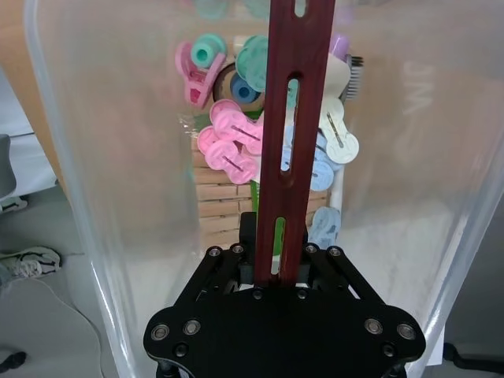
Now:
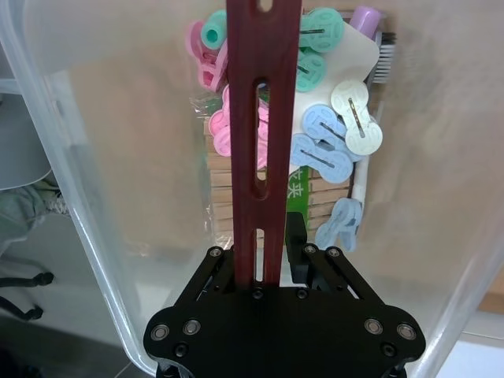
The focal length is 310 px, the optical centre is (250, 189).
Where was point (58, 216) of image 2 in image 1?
[25, 281]
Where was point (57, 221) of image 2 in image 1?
[24, 288]
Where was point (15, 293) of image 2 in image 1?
out of view
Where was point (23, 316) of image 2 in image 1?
out of view
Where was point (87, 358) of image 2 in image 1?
out of view
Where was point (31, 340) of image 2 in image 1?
out of view
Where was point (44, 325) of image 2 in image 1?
out of view
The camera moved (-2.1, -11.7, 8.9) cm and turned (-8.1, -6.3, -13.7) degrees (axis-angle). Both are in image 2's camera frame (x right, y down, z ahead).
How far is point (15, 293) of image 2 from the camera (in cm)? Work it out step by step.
In image 1: out of view, so can't triangulate
Depth by eye ~ 158.3 cm
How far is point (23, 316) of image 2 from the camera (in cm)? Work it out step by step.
In image 1: out of view, so can't triangulate
Depth by eye ~ 157.2 cm
